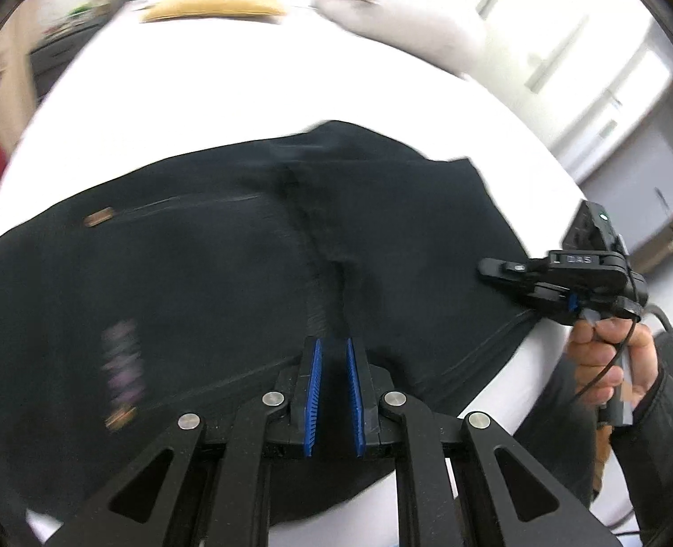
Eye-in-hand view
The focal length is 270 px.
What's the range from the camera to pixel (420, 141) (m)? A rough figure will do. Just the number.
0.46

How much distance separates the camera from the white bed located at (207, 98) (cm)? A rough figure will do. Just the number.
34

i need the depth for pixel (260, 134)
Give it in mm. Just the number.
325

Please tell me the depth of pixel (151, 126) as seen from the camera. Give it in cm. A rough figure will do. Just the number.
27

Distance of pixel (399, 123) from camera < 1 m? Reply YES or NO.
YES.

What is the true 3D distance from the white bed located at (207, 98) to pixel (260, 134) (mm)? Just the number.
137

